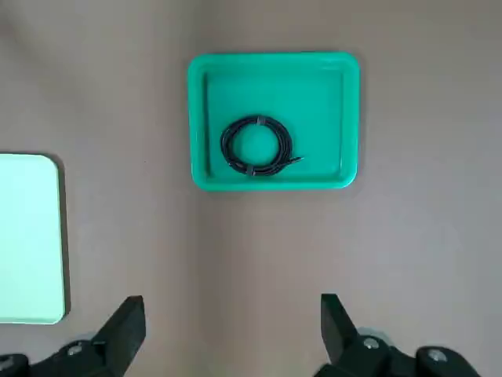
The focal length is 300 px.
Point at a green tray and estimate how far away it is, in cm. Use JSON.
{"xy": [200, 118], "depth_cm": 60.8}
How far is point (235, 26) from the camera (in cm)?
59.8
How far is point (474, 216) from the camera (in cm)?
65.0
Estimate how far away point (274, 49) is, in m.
0.60
